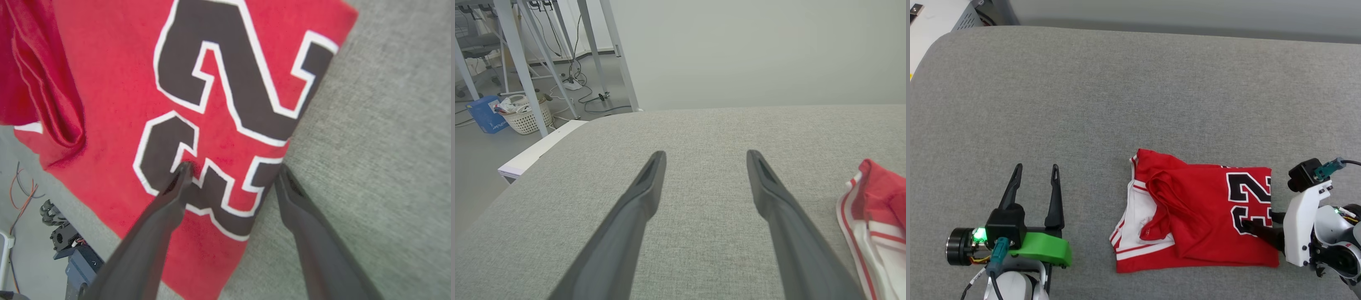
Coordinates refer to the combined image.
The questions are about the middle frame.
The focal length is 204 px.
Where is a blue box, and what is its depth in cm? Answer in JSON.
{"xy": [487, 114], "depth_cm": 119.3}
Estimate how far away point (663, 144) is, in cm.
31.7
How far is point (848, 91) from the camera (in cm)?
57.6
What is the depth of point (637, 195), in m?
0.07
